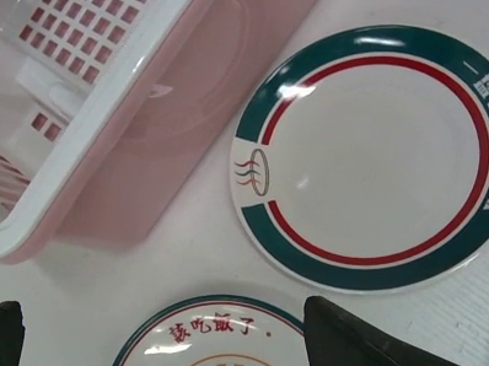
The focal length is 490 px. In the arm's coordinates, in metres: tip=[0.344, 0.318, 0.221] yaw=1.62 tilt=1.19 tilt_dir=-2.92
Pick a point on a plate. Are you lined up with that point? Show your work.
Plate: pixel (380, 150)
Spot straight below the gripper: (283, 347)
Offset right in the picture ≈ 0.072 m
Offset up in the picture ≈ 0.126 m
Picture right, in the arm's axes = (cos(yaw), sin(yaw)) = (cos(1.62), sin(1.62)) = (-0.049, 0.999)
Picture up, in the arm's axes = (-sin(yaw), cos(yaw)) = (-0.999, -0.049)
Move = offset right * picture right + offset up * picture up = 0.072 * (-0.049, 0.999) + 0.126 * (-0.999, -0.049) = (-0.129, 0.066) m
Goal = tip + move = (0.344, 0.318) + (-0.129, 0.066) = (0.215, 0.384) m
Distance to move = sqrt((-0.129)^2 + 0.066^2) = 0.145 m
Lined up (within 0.02 m)? 0.145 >= 0.02, so no
